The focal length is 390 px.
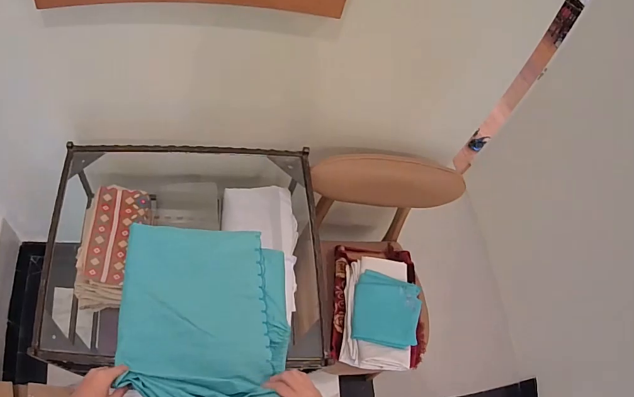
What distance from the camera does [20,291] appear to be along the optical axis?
1186mm

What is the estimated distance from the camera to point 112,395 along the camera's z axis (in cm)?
45.4

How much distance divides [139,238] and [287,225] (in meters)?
0.395

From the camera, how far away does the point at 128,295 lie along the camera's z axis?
61.7 centimetres

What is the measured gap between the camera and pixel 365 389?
4.875 ft

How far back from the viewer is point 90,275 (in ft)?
2.449

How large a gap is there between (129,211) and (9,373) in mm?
965

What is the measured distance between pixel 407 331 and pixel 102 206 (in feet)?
2.795

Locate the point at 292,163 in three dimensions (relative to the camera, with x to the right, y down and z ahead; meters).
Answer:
(-0.056, -0.081, 0.902)

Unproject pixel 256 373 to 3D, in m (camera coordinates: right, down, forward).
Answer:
(-0.089, 0.287, 0.590)

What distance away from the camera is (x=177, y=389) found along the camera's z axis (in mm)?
503

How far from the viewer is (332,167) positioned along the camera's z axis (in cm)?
91.5

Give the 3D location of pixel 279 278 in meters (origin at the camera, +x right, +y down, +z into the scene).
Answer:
(-0.069, 0.148, 0.712)

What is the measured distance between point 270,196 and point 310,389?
542mm

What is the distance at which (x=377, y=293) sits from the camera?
1.042 metres

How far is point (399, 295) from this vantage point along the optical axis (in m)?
1.042
